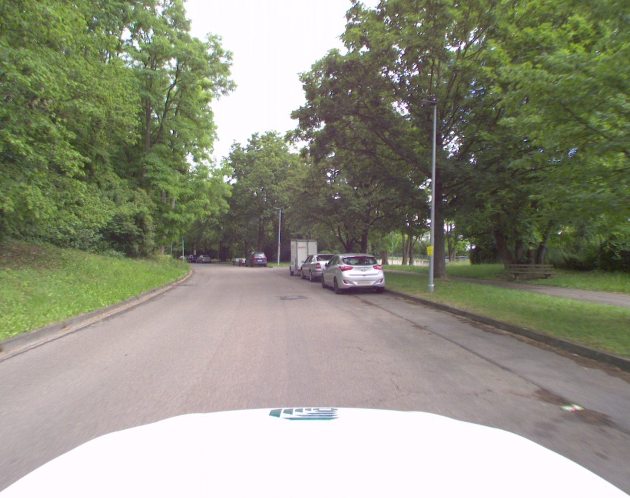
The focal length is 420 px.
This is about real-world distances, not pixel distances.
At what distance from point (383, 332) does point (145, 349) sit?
4.23 metres

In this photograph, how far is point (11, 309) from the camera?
751 cm

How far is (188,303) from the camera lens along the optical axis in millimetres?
12843

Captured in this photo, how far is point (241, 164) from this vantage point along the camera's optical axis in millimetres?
50507

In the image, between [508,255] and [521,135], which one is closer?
[521,135]

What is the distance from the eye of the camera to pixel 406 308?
1115cm

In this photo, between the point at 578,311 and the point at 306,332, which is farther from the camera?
the point at 578,311

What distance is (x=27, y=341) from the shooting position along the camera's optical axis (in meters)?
6.97

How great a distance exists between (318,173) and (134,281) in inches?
508

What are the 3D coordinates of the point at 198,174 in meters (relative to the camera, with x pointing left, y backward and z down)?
(7.59, -26.87, -4.71)

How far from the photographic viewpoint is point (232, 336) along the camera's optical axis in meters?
7.64

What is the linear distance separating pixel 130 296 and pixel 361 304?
23.2 ft

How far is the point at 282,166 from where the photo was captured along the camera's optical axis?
49362 millimetres

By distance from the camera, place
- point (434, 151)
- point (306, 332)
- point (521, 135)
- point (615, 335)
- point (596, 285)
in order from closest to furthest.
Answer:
point (615, 335) → point (306, 332) → point (521, 135) → point (434, 151) → point (596, 285)

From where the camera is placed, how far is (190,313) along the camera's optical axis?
10.6 metres

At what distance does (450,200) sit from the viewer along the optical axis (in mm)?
17659

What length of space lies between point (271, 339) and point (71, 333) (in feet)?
13.2

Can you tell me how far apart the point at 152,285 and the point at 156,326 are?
24.4 ft

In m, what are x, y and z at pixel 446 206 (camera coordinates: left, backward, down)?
(-5.13, -16.89, -1.65)

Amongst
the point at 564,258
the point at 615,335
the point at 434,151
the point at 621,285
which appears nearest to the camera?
the point at 615,335

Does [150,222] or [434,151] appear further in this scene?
[150,222]

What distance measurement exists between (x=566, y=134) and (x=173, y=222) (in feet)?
72.5

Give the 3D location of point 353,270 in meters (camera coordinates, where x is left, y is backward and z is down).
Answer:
(-1.30, -15.05, 0.75)
